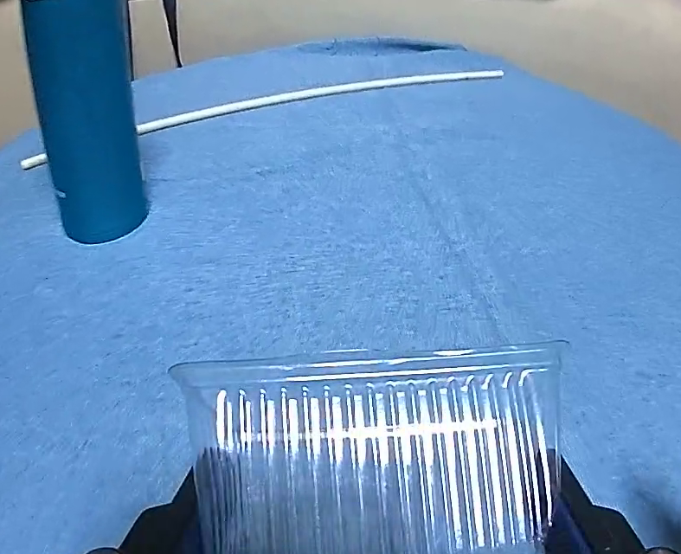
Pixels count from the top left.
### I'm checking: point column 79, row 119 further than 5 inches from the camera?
Yep

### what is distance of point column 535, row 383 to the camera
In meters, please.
Roughly 0.100 meters

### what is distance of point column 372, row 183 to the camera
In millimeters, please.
Roughly 394 millimeters

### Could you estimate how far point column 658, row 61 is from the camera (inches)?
Roughly 26.0 inches

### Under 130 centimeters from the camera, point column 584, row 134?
Yep

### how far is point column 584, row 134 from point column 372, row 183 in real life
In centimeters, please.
Roughly 28.8 centimeters

